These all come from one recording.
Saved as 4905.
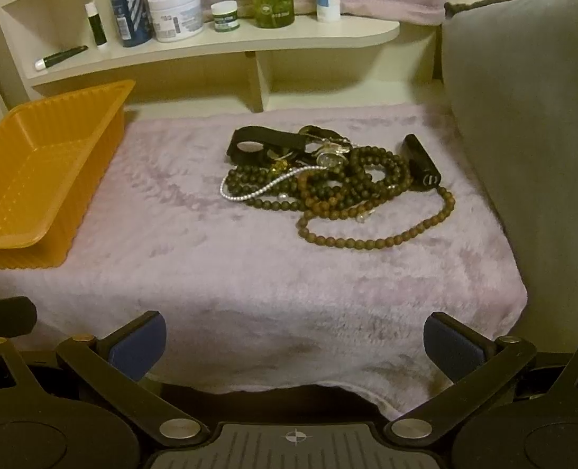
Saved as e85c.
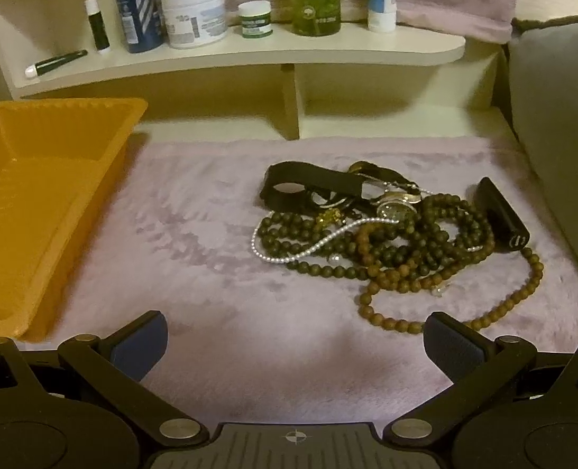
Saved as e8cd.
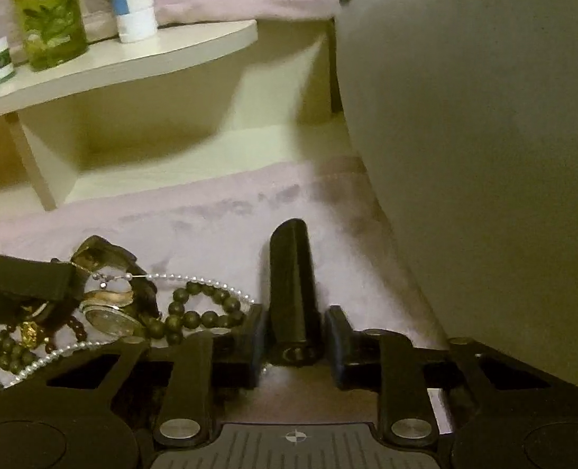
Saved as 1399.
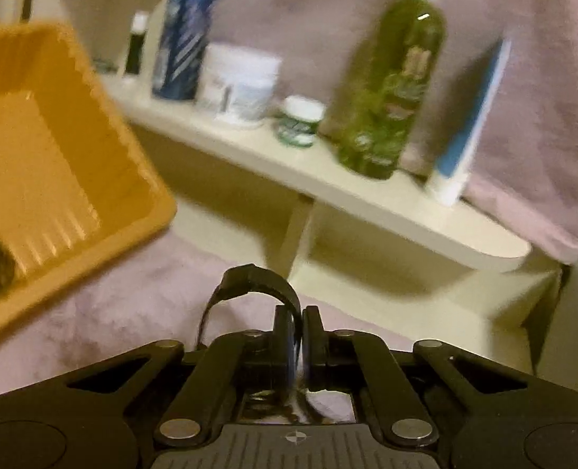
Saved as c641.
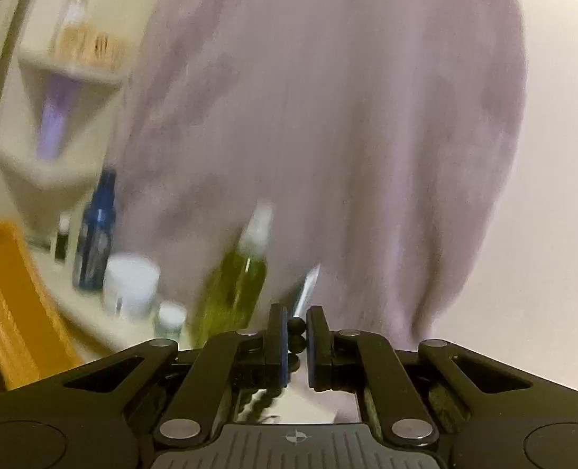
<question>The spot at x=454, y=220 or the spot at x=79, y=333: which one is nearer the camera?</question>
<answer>The spot at x=454, y=220</answer>
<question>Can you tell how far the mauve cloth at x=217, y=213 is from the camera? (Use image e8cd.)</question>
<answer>Approx. 233 mm</answer>
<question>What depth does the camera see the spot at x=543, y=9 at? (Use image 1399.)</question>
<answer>Approx. 205 mm</answer>
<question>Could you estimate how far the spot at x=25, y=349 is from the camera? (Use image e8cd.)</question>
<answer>Approx. 154 mm</answer>
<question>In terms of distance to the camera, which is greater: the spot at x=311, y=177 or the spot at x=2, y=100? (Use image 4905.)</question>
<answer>The spot at x=2, y=100</answer>
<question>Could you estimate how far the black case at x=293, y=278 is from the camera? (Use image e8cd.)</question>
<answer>Approx. 148 mm</answer>
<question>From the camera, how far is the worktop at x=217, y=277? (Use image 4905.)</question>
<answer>Approx. 297 mm</answer>
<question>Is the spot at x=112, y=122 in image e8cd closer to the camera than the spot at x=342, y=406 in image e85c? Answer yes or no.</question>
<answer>No</answer>
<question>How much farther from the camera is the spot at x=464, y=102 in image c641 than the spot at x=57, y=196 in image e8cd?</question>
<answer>68 mm</answer>
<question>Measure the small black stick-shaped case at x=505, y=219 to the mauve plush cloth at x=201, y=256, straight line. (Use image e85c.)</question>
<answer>Approx. 221 mm</answer>
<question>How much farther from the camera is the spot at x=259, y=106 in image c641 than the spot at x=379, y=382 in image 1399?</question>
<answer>299 mm</answer>
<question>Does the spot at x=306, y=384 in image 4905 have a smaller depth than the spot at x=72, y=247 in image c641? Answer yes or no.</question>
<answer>Yes</answer>
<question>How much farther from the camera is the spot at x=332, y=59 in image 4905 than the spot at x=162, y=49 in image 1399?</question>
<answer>189 mm</answer>
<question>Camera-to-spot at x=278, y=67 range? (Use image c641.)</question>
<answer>Approx. 358 mm</answer>
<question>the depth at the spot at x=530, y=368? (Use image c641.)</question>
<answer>Approx. 386 mm</answer>
